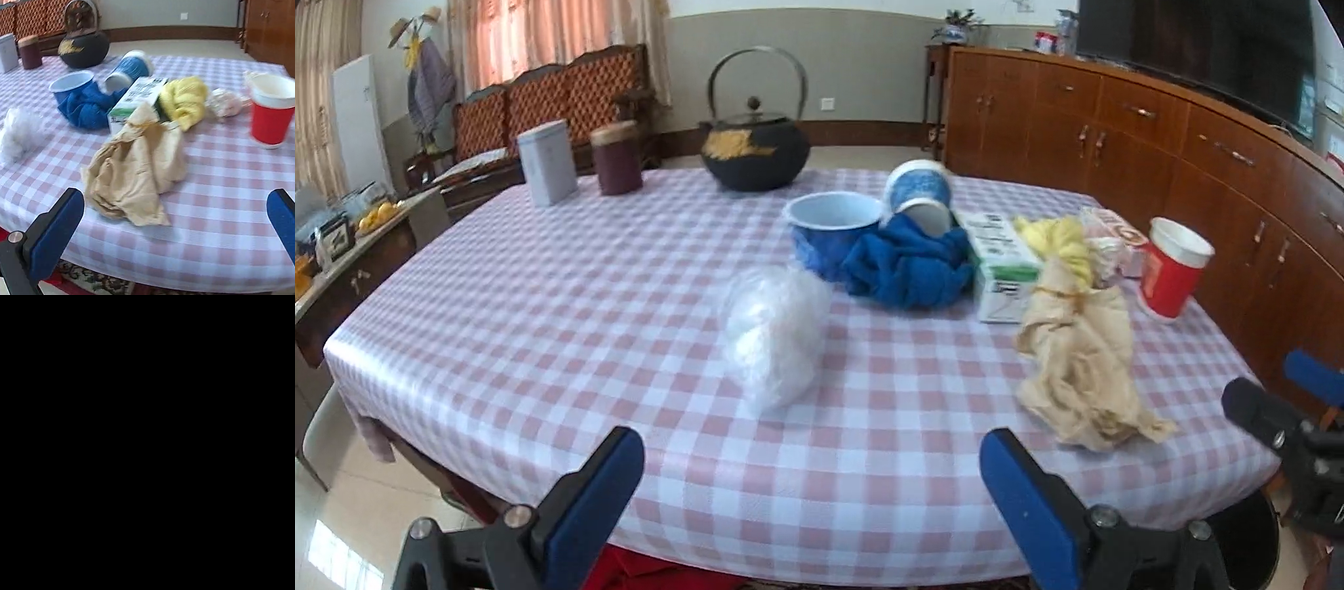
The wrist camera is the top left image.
Tell me how wide the yellow wad at pixel (185,100) is.
approx. 0.071 m
Which is nearer to us in this shot, the crumpled white plastic bag at pixel (17,136) or the pink-checked table at pixel (244,202)?
the pink-checked table
